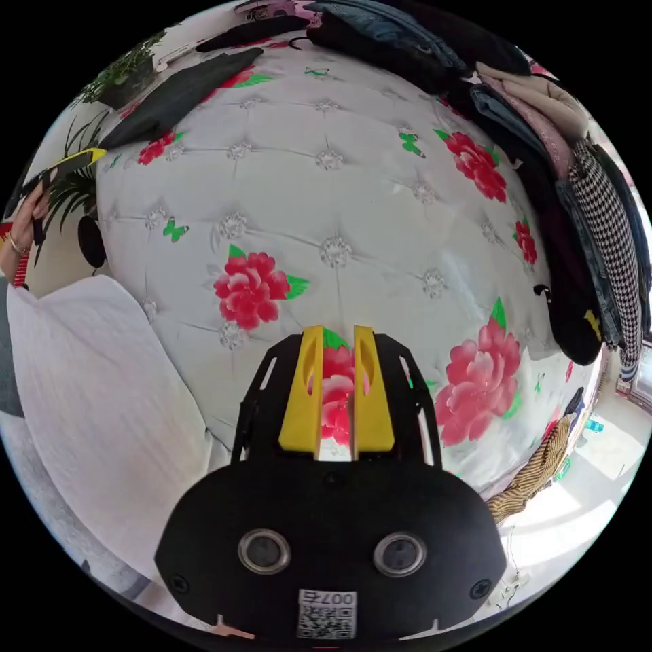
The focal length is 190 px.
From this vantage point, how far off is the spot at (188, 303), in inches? The spot at (188, 303) appears at a camera distance of 6.8 inches.
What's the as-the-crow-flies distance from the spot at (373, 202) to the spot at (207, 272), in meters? The direct distance between the spot at (373, 202) and the spot at (207, 272) works out to 0.194 meters.
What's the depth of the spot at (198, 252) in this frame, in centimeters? Looking through the camera, the spot at (198, 252) is about 16.8 centimeters away.
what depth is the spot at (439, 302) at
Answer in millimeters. The spot at (439, 302) is at a depth of 193 millimeters.
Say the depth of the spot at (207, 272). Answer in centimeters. The z-distance from the camera to the spot at (207, 272) is 17.2 centimeters.
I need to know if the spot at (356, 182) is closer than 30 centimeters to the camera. yes
